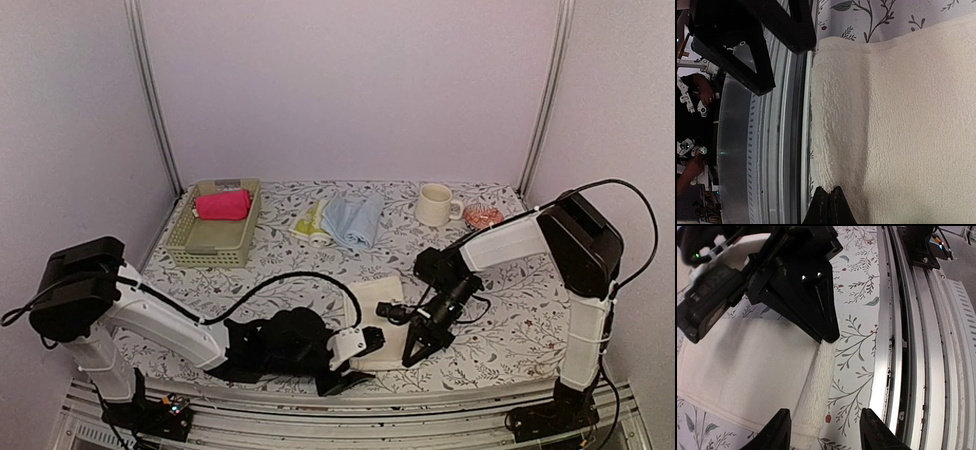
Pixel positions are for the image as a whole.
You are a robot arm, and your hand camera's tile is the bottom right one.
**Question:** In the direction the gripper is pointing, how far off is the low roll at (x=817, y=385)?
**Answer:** 5.3 cm

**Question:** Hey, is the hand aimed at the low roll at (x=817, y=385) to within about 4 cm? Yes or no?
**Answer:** yes

